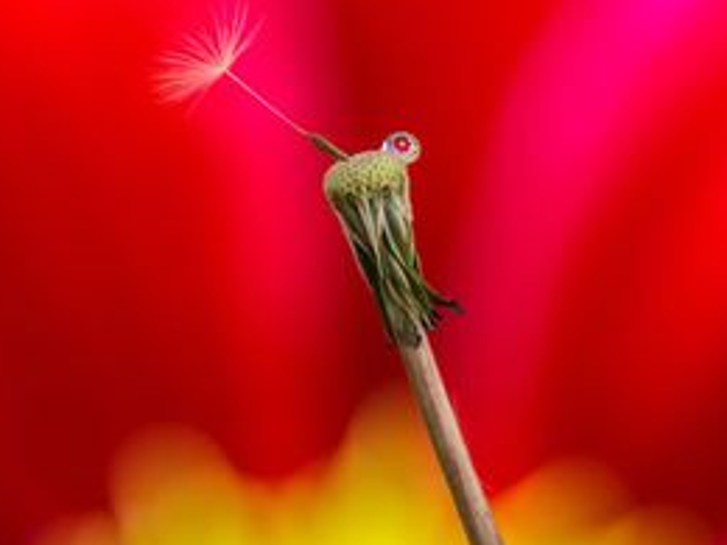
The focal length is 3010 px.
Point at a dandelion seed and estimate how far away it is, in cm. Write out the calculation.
Location: (213, 62)
Endpoints: (163, 54), (314, 135)
Span in the image = √((314 - 163)² + (135 - 54)²) = 171 px
Actual span ≈ 1.1 cm
Depth = focal length × actual span / span in the image = 3010 × 1.1 / 171 = 19.4 cm
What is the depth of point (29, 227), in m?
0.197
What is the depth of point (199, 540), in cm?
19.9
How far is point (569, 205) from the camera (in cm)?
20.0
